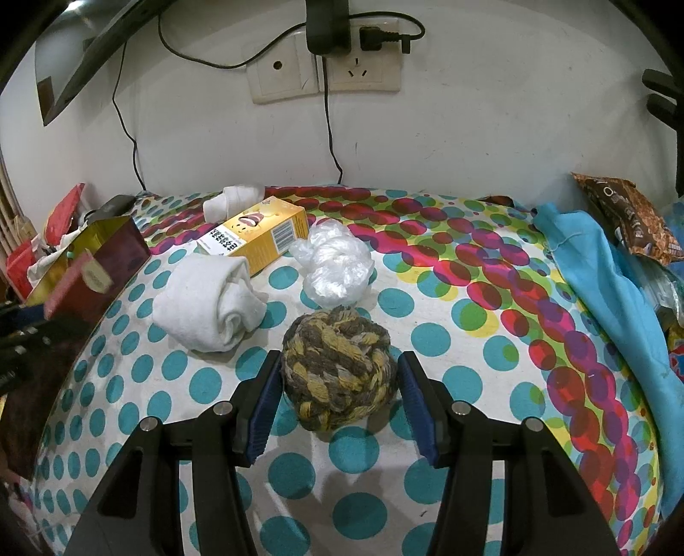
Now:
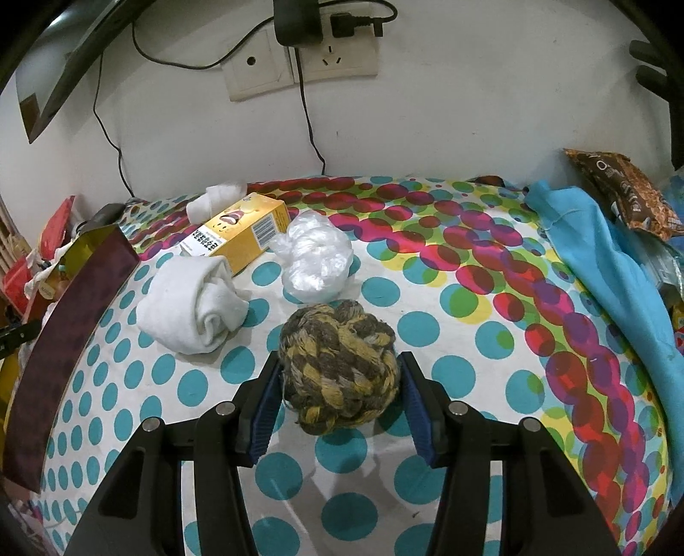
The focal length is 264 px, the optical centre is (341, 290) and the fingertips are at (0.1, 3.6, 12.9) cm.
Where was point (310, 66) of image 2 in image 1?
[335, 76]
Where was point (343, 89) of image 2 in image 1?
[364, 103]
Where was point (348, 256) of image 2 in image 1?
[369, 267]
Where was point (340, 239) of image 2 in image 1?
[361, 249]
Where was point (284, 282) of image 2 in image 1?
[305, 288]
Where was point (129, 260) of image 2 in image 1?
[140, 253]
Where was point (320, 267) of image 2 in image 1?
[343, 275]
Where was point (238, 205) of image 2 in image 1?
[257, 207]
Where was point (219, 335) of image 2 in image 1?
[236, 335]
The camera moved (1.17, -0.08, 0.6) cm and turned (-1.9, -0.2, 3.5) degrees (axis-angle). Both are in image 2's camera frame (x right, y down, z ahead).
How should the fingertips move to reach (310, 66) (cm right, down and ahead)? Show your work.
In image 1: (335, 76)
Lens distortion: too large to triangulate
Estimated depth ≈ 18.7 cm
Right of the camera ≈ -3.0 cm
Down from the camera ≈ -21.9 cm
Offset = (right, down, depth) - fingertips = (-3.0, -21.9, 18.7) - (0.1, 3.6, 12.9) = (-3.1, -25.5, 5.8) cm
Is that point where the fingertips would close? no
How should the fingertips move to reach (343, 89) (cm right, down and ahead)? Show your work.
In image 1: (364, 103)
Lens distortion: too large to triangulate
Estimated depth ≈ 20.7 cm
Right of the camera ≈ 0.2 cm
Down from the camera ≈ -20.0 cm
Offset = (right, down, depth) - fingertips = (0.2, -20.0, 20.7) - (0.1, 3.6, 12.9) = (0.1, -23.6, 7.8) cm
Is that point where the fingertips would close? no
